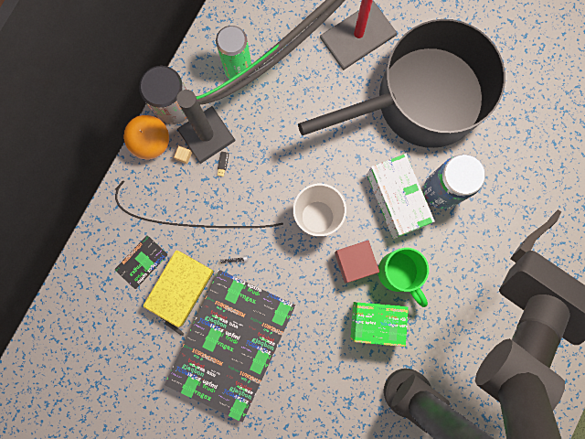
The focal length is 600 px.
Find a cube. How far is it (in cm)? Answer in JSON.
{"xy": [356, 262], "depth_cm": 103.0}
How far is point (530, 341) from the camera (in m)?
0.647
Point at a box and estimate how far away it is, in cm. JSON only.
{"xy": [379, 324], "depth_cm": 99.8}
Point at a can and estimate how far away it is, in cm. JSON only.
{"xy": [163, 93], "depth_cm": 101.5}
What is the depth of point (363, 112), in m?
0.998
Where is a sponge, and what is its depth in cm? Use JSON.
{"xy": [178, 288], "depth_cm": 105.1}
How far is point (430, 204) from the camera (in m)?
1.095
